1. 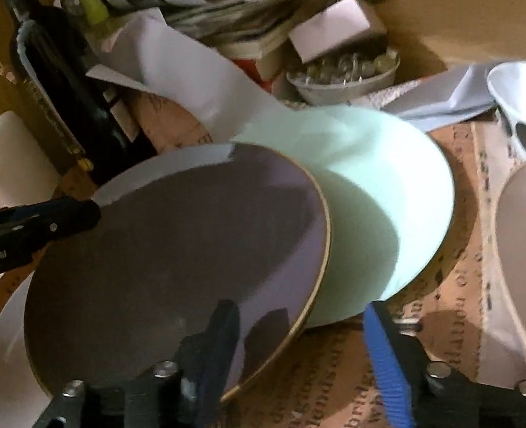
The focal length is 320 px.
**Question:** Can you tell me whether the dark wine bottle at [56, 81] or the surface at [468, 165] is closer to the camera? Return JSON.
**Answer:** {"value": "surface at [468, 165]"}

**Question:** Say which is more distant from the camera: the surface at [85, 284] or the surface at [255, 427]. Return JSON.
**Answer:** {"value": "surface at [85, 284]"}

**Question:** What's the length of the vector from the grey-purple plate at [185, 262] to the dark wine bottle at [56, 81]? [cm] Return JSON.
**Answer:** {"value_cm": 19.7}

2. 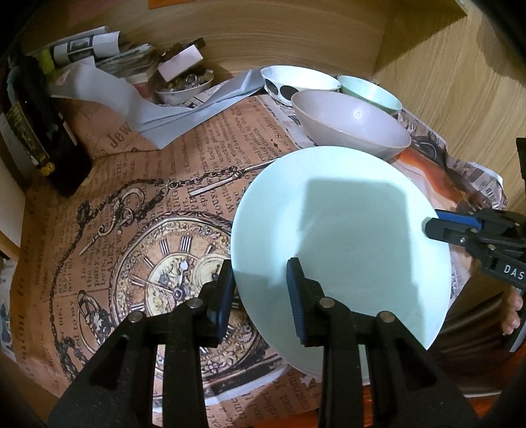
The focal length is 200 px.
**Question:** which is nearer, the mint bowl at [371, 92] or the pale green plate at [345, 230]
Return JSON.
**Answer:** {"value": "pale green plate"}

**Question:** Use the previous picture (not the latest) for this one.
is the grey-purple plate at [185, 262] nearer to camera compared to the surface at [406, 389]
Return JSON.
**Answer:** {"value": false}

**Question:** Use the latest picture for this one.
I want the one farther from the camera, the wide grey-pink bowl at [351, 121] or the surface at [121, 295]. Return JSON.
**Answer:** {"value": "wide grey-pink bowl at [351, 121]"}

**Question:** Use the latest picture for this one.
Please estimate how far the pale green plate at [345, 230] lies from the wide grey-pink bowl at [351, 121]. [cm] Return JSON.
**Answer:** {"value_cm": 19.4}

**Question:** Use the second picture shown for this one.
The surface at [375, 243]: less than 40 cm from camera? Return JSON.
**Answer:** {"value": true}

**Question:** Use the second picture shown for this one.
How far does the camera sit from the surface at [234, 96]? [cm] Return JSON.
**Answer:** {"value_cm": 29.8}

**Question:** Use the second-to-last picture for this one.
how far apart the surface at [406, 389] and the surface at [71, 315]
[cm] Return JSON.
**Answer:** {"value_cm": 18.2}

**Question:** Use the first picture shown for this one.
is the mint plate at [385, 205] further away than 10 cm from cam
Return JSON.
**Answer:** {"value": true}

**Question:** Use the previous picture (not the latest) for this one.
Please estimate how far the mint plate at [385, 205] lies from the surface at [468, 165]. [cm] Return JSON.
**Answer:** {"value_cm": 7.1}

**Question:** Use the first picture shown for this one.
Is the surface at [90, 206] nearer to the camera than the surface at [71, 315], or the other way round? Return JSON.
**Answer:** {"value": "surface at [71, 315]"}

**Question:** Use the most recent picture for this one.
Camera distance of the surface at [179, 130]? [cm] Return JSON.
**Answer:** {"value_cm": 24.4}

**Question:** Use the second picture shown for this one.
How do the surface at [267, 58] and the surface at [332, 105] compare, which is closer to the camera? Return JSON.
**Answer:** {"value": "surface at [332, 105]"}

